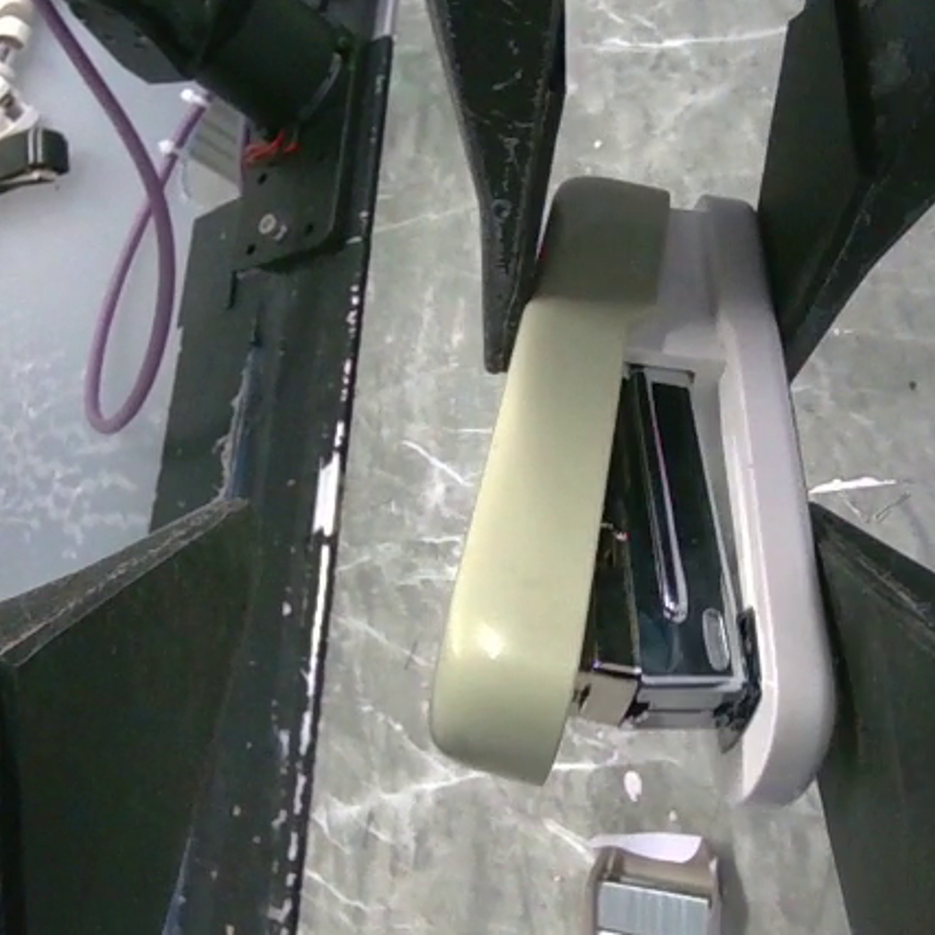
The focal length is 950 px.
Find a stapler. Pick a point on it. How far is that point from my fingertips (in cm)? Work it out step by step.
Where the fingertips would meet: at (514, 524), depth ≈ 14.9 cm
Stapler: at (633, 622), depth ≈ 12.1 cm
Ahead = object depth - fingertip depth = 12.1 - 14.9 = -2.8 cm
Right of the fingertips ≈ 1.6 cm
Down from the fingertips ≈ 0.9 cm
Total distance = √(ahead² + right² + down²) = √((-2.8)² + 1.6² + 0.9²) = 3.3 cm
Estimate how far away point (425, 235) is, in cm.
41.2
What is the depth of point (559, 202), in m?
0.164
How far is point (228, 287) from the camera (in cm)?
46.9
